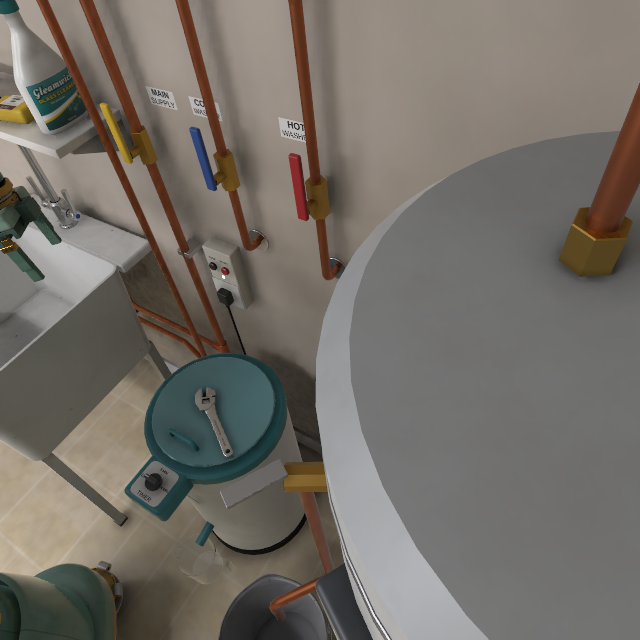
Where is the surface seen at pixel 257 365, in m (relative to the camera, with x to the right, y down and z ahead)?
(-0.169, 0.123, 1.353)

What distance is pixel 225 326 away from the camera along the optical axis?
152.9 cm

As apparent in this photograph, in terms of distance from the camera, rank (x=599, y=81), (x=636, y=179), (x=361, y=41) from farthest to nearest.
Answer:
(x=361, y=41)
(x=599, y=81)
(x=636, y=179)

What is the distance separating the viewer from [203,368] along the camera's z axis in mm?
1349

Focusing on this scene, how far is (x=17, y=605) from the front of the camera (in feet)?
3.677

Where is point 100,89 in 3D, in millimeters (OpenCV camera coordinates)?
(-454, -477, 1034)

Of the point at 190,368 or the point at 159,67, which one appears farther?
the point at 190,368

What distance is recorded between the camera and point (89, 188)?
53.98 inches

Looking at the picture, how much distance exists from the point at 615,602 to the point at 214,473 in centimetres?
103.8

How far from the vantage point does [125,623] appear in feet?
5.051

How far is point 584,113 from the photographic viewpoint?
577mm

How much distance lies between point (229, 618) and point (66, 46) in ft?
4.425

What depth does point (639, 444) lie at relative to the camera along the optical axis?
0.273m

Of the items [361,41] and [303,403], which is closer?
[361,41]

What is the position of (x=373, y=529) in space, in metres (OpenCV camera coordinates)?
(0.029, 0.113, 0.270)

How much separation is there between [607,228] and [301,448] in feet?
5.390

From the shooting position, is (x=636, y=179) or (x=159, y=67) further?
(x=159, y=67)

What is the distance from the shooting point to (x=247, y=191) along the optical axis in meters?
1.010

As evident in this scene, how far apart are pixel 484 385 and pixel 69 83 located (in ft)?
3.358

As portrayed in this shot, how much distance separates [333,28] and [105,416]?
5.909 ft

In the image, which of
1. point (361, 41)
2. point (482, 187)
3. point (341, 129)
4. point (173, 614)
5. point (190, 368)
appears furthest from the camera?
point (173, 614)

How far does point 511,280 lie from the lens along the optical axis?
0.358 meters

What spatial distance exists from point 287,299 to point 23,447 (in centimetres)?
76.9
